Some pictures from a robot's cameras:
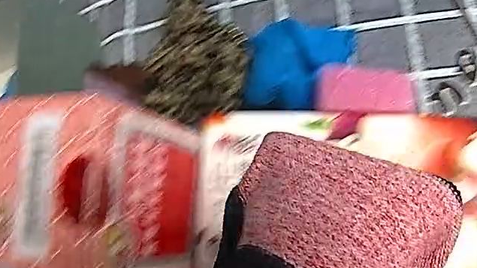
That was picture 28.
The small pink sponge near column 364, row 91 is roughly 2.3 cm across.
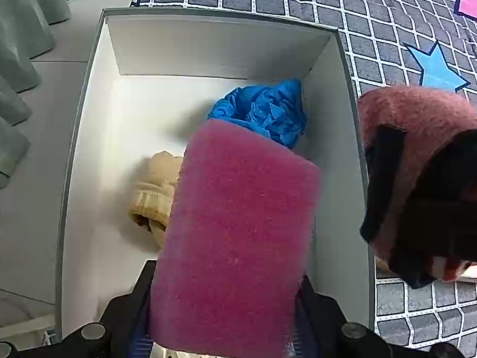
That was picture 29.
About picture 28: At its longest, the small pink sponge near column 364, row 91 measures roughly 5.1 cm.
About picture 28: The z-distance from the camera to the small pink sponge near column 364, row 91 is 22.4 cm.
